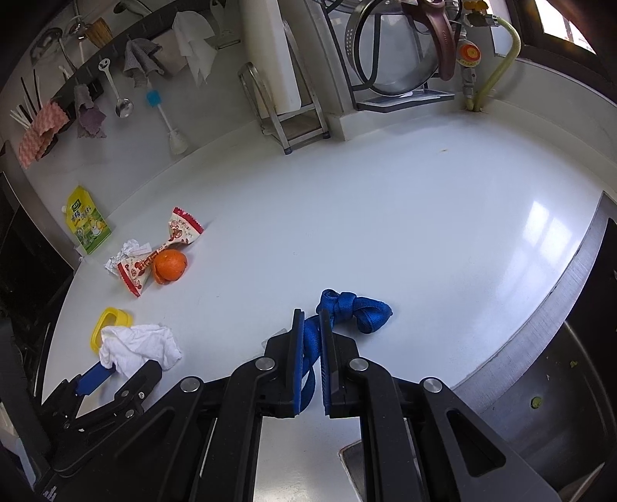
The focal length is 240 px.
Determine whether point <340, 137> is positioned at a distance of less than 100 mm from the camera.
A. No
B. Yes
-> A
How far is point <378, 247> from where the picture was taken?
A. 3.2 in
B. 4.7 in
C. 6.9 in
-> C
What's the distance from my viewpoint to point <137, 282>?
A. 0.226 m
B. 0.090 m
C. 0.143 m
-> A
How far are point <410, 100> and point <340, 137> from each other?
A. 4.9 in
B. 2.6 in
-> A
